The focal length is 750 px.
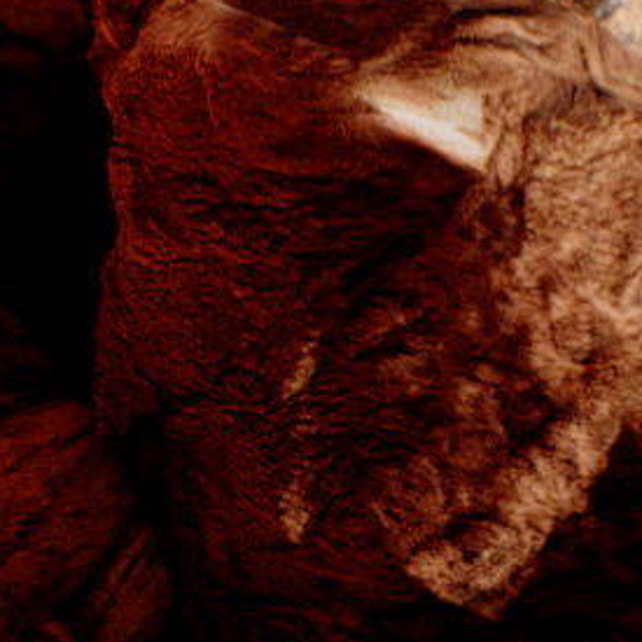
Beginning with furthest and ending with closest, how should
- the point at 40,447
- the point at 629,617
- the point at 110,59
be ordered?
the point at 40,447 > the point at 110,59 > the point at 629,617

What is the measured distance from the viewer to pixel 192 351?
38.0 ft

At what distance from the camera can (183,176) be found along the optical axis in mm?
11753

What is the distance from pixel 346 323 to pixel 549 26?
582 centimetres

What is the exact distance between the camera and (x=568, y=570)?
10.4m

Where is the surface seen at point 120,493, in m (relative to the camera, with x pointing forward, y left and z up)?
(15.51, 4.28, -3.74)

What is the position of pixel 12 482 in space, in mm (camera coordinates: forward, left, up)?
(14851, 6292, -3340)

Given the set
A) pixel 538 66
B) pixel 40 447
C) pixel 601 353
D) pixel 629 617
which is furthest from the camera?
pixel 40 447

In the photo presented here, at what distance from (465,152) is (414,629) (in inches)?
271

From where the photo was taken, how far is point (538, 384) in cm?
976

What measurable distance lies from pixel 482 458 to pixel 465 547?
135 centimetres

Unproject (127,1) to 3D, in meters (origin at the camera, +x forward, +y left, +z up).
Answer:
(13.64, 3.30, 5.29)

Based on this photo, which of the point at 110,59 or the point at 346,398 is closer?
the point at 346,398

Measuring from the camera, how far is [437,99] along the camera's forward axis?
33.4 ft

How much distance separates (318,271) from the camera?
10.5m

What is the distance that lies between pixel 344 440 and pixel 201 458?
3.10 metres

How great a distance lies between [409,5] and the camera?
11.5 meters

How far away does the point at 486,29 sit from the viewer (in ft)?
36.6

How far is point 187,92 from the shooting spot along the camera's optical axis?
11.5 m

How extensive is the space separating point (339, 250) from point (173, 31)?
15.2 ft

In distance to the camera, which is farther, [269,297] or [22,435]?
[22,435]

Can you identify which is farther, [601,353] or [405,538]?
[405,538]

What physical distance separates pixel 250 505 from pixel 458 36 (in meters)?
7.23
